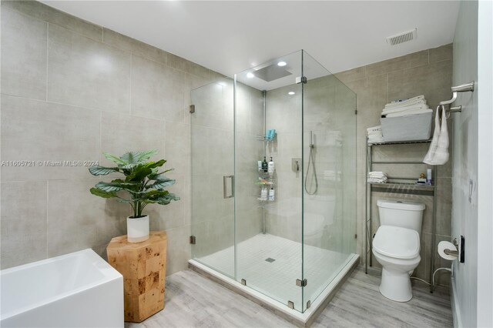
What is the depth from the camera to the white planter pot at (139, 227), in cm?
181.1
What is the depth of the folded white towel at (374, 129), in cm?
246.3
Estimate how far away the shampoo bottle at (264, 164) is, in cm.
241.8
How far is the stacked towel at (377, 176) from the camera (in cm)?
242.4
